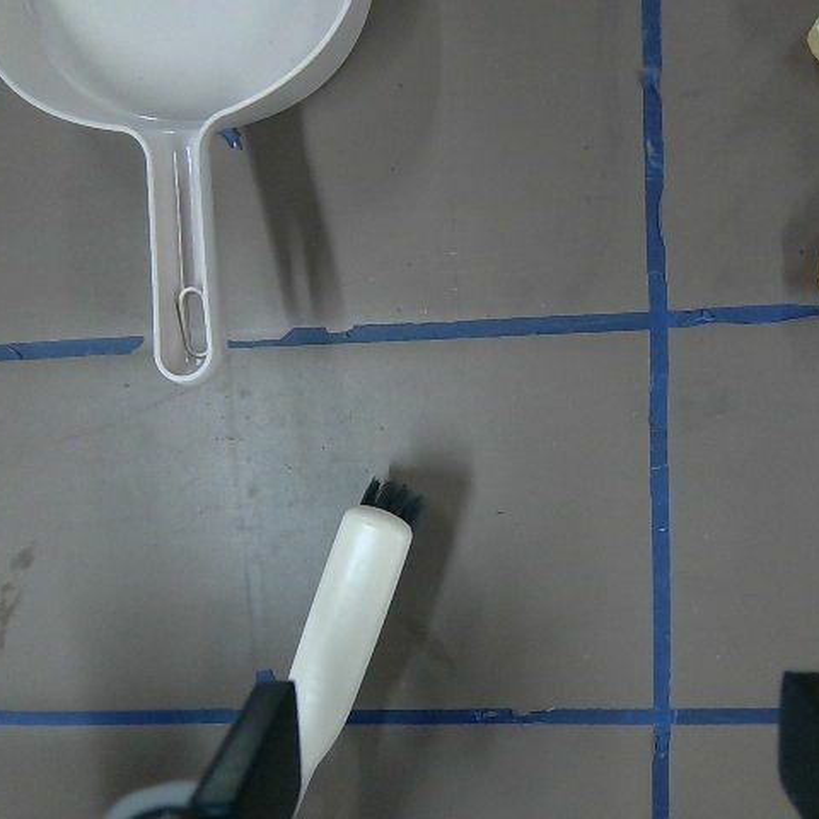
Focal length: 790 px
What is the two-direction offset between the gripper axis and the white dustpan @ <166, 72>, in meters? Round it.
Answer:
0.19 left, 0.22 up
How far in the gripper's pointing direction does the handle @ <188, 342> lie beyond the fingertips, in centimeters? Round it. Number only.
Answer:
24
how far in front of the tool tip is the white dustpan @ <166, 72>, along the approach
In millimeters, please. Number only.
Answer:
313
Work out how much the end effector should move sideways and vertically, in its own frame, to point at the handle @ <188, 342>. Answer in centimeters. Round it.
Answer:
15 left, 6 up
